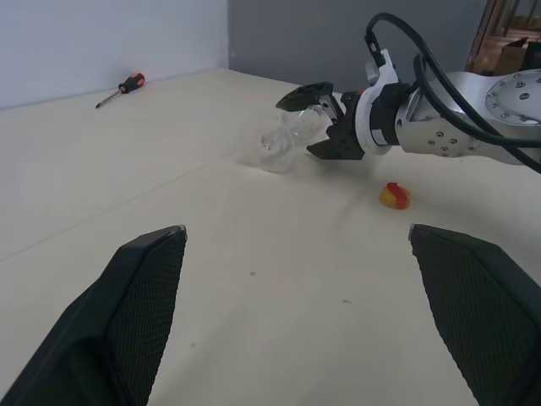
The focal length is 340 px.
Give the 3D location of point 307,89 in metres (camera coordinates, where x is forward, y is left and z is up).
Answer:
(0.348, -0.039, 0.123)

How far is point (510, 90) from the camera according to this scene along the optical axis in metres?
0.24

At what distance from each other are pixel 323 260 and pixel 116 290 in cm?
22.1

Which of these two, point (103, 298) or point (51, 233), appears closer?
point (103, 298)

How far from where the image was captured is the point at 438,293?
87 mm

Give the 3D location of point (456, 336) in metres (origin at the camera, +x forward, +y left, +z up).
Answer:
(0.078, -0.044, -0.031)

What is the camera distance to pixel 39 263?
0.827 feet

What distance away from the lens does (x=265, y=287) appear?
0.793 feet

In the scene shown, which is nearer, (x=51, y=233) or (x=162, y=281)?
(x=162, y=281)

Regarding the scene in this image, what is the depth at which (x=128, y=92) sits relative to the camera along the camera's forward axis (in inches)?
26.34

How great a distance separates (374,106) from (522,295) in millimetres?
281

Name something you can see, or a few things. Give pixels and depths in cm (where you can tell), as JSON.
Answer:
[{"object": "wine glass", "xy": [272, 143]}, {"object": "small yellow-orange cap", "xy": [394, 195], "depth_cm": 33.3}]

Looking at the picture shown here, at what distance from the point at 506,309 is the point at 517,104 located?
0.24m

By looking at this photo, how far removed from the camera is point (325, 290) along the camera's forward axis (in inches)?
9.50

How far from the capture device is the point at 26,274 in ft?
0.80

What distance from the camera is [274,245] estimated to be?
11.10 inches

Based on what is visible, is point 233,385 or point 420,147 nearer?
point 233,385

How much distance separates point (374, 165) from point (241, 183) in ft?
0.56
